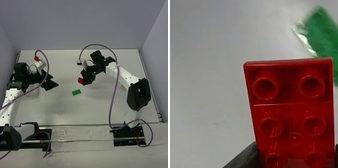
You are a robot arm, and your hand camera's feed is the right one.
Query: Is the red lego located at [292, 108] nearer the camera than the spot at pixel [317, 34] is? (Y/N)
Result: Y
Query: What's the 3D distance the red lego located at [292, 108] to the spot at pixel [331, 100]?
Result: around 1.5 cm
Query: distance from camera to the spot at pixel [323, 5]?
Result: around 28.6 cm
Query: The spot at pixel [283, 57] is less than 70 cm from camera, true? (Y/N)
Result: Y
